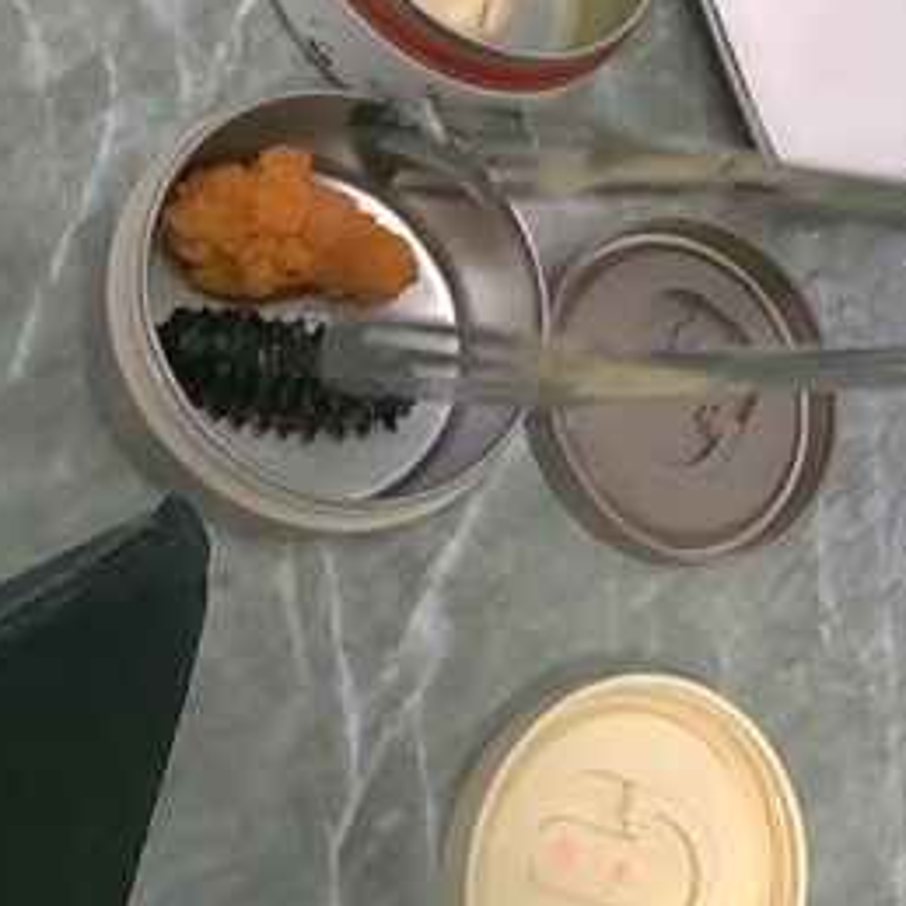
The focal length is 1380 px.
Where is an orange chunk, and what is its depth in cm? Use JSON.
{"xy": [278, 225], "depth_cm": 35.2}
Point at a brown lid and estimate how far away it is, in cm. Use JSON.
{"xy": [673, 477], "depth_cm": 44.6}
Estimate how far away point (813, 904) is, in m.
0.450
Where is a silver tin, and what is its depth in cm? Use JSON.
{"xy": [134, 414], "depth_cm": 32.9}
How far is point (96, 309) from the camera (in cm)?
36.5
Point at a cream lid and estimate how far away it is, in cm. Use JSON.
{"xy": [624, 879], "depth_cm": 40.7}
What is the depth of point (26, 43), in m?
0.370
